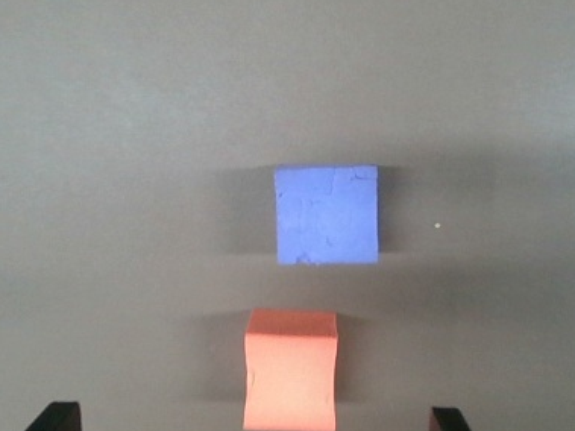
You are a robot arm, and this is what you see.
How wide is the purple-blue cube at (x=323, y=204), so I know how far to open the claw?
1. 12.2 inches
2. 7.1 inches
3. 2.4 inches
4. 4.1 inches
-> 3.
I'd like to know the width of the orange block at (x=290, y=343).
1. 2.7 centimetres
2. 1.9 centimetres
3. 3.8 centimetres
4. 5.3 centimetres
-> 4.
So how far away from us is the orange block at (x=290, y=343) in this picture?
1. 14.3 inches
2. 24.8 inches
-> 1.
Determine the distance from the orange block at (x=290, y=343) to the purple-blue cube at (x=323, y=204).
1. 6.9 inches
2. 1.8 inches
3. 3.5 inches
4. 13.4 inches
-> 3.
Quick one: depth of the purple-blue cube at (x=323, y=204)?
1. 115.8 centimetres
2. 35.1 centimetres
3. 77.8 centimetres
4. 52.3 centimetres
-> 2.
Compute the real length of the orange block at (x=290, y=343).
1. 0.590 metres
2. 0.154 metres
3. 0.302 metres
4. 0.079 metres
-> 4.
